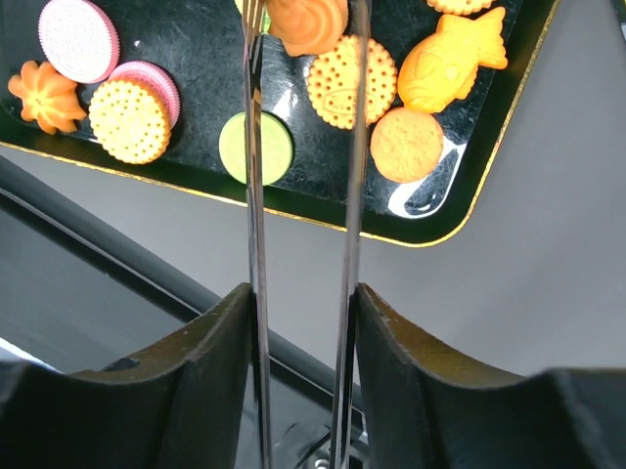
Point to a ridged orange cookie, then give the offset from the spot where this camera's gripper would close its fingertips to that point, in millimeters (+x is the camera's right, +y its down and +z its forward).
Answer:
[306,24], offset (1, -125, 38)

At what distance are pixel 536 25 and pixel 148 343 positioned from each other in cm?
33.3

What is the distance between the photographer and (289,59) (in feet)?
0.703

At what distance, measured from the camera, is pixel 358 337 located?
120 millimetres

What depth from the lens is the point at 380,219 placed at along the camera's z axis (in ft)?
0.794

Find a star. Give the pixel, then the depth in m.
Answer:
(44, 84), 0.226 m

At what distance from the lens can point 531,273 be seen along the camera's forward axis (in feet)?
0.828

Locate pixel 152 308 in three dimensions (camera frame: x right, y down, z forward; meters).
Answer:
(-0.127, 0.056, 0.301)

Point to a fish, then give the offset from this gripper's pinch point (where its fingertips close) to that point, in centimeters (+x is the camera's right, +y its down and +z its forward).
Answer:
[449,58], offset (7.2, -11.1, 4.2)

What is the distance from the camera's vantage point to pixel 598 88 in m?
0.206

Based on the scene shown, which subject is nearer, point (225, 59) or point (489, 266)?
point (225, 59)

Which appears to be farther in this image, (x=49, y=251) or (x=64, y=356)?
(x=64, y=356)

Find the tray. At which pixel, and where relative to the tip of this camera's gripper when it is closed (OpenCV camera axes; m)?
(323,200), offset (0.010, -0.044, 0.096)

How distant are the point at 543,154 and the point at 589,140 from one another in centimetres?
2.5

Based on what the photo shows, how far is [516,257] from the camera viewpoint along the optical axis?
0.249 meters

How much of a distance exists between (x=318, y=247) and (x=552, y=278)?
0.157 meters

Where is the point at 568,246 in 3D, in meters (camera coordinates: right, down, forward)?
(0.164, 0.006, 0.242)

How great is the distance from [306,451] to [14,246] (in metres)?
0.294

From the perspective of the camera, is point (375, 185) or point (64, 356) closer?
point (375, 185)

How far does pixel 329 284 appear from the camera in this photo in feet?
0.901

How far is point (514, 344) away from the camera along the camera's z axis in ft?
0.905
